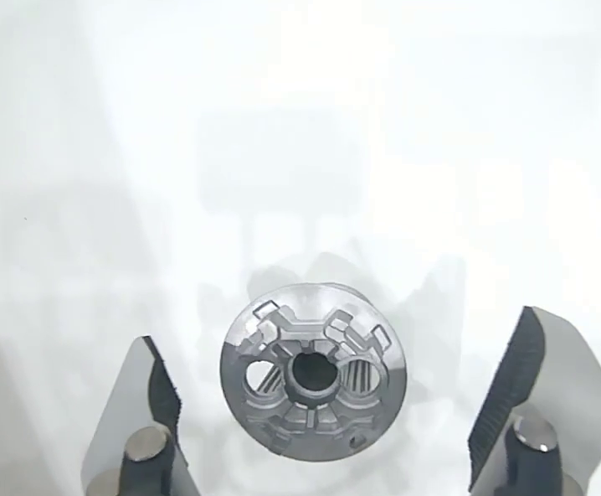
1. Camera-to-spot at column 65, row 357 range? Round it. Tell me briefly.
Approximately 20cm.
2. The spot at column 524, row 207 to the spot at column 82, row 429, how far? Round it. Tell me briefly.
23cm or so.
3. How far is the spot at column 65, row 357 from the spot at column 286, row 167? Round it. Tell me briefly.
About 14cm.
